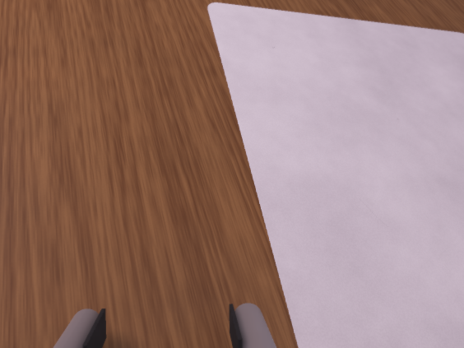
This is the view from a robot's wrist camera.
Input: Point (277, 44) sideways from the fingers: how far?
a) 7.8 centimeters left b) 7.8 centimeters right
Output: b)
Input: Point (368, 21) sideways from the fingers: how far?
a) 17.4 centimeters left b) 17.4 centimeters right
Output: b)
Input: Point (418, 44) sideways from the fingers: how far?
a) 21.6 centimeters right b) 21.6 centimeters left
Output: a)
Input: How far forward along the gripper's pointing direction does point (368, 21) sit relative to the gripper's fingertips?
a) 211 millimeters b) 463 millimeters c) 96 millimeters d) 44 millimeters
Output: a)
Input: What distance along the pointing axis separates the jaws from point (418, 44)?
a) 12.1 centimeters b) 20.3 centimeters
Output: b)
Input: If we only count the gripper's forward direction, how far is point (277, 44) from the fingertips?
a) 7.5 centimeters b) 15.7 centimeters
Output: b)
